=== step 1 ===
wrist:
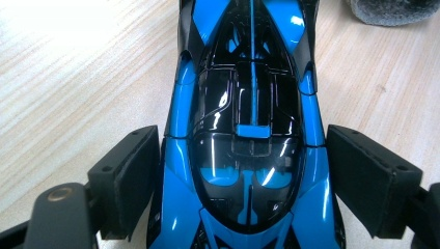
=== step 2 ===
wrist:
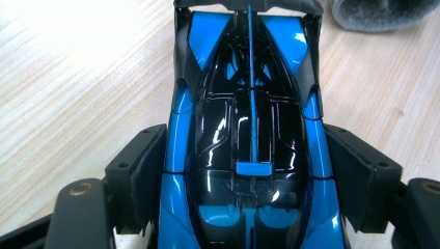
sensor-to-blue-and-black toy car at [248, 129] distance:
76 millimetres
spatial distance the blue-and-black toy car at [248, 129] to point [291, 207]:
29 millimetres
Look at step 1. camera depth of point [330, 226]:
69 millimetres
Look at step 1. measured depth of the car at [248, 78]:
78 millimetres
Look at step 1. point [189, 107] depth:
81 millimetres
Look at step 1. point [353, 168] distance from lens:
73 millimetres
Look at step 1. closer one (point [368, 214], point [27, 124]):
point [368, 214]
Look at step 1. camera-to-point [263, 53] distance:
83 millimetres
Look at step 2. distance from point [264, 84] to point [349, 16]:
101 millimetres
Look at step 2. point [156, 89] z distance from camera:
124 millimetres
